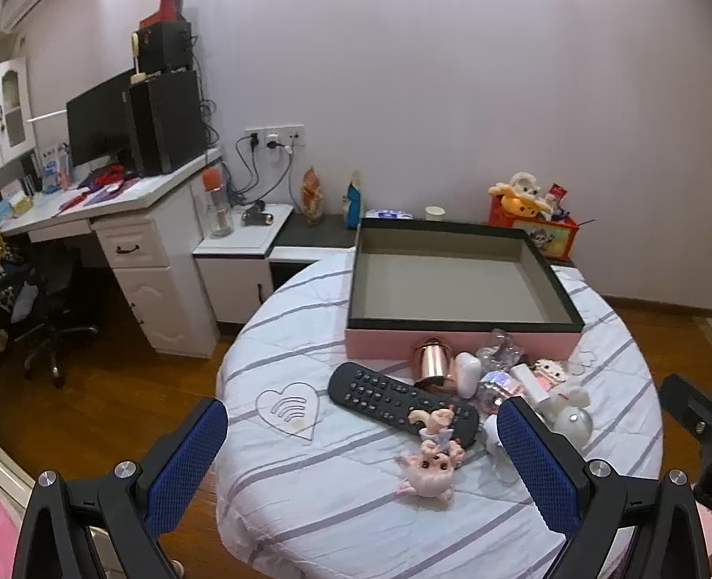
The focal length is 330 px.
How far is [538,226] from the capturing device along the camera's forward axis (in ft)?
3.46

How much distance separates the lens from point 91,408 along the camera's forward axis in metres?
1.00

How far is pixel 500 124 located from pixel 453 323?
1120 mm

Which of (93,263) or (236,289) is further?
(93,263)

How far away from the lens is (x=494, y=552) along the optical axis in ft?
0.59

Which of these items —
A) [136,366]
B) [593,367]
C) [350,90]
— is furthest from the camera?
[136,366]

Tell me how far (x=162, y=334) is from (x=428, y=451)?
1287 millimetres

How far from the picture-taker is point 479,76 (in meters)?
0.97

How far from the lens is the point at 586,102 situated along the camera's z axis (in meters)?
0.93

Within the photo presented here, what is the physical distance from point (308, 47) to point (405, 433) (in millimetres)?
1269

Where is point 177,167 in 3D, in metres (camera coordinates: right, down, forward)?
(-0.640, -0.447, 0.988)

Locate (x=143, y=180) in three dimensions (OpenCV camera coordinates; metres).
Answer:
(-0.747, -0.393, 0.928)

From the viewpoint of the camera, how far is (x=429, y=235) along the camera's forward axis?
0.52 metres

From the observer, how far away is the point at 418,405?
28.5 cm

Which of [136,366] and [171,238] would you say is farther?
[136,366]

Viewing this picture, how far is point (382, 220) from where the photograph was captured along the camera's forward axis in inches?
20.02

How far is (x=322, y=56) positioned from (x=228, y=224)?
0.74 meters

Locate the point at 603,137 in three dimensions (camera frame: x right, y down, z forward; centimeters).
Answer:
(106.6, -68.1, 99.2)

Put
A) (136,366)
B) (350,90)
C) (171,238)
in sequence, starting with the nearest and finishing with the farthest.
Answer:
1. (171,238)
2. (350,90)
3. (136,366)

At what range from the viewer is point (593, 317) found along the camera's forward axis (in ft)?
1.31

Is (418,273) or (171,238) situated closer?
(418,273)

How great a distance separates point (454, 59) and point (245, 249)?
1041 mm

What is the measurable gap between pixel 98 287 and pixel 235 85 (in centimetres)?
159.2
